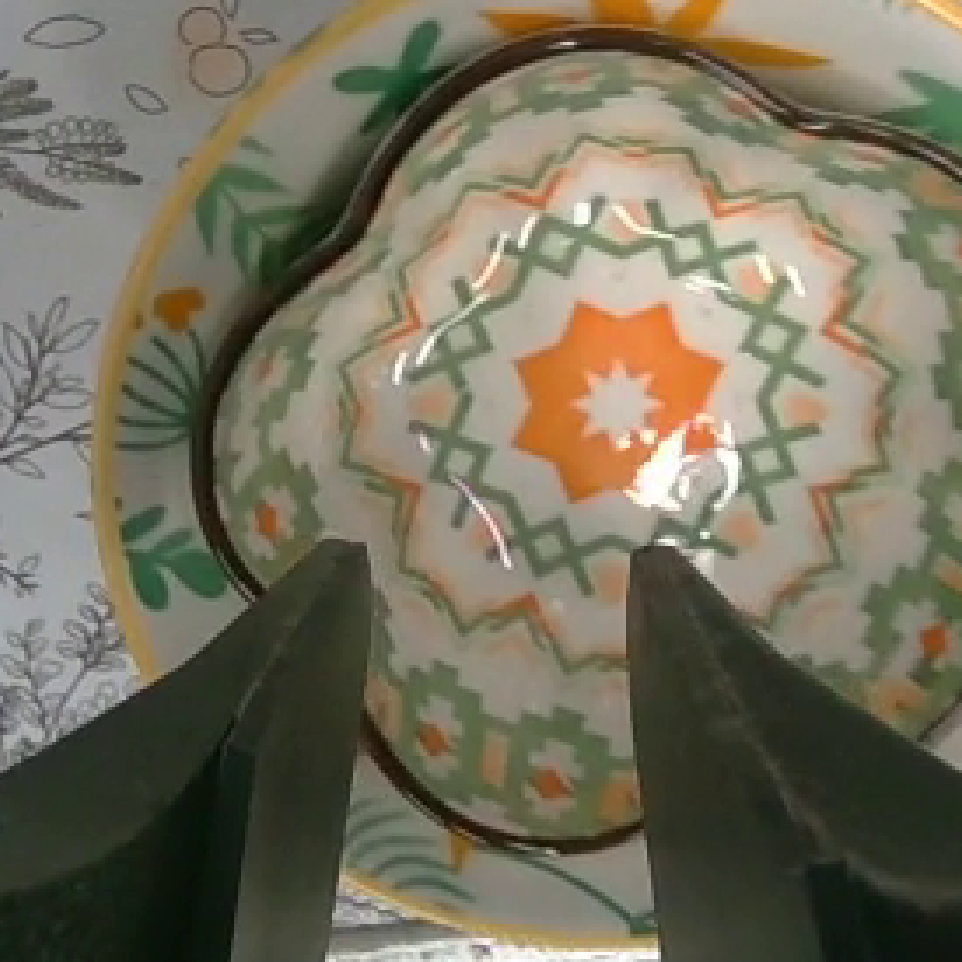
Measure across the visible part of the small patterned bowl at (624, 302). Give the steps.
Physical size ≈ 9.9 cm
Opposite edges: (393, 775), (903, 134)
Size in the image = √((903 − 393)² + (775 − 134)²) = 819 px
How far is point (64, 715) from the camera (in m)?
0.227
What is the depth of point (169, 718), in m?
0.096
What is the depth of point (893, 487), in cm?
18.5
